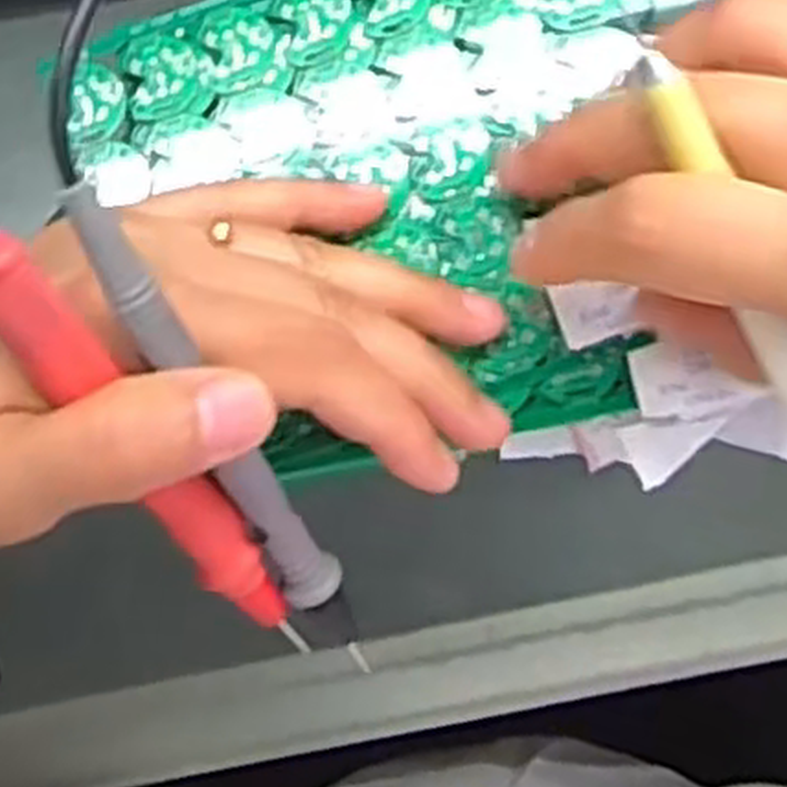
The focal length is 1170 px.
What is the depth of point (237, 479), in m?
0.232
